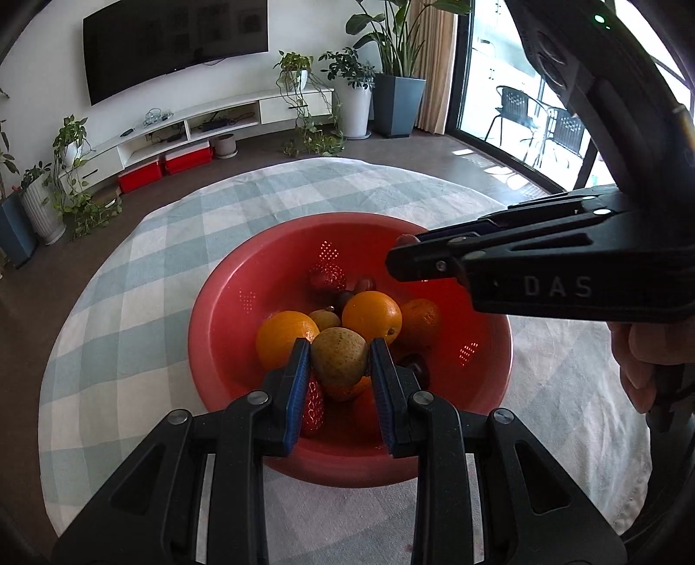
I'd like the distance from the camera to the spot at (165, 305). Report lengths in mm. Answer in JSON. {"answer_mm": 214}
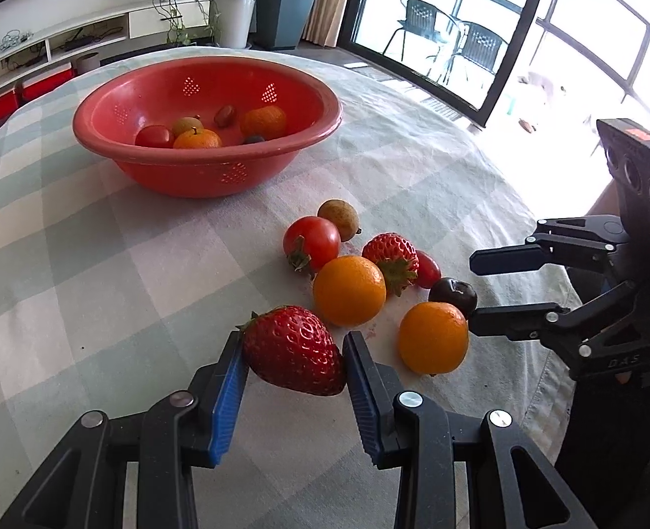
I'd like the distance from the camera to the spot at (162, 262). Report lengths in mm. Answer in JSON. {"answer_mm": 159}
